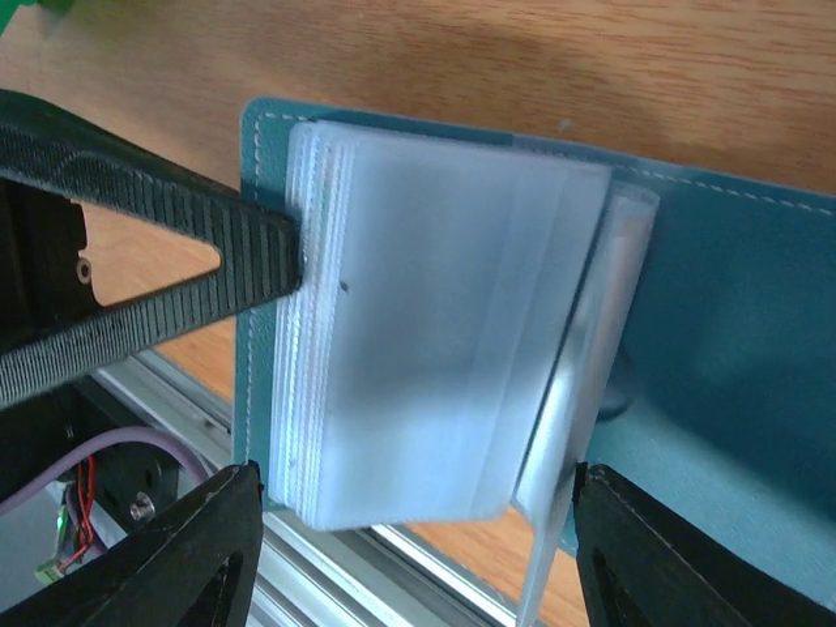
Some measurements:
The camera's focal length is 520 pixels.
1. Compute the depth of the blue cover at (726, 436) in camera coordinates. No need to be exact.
Around 118 mm
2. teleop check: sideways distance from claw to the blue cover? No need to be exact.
72 mm right
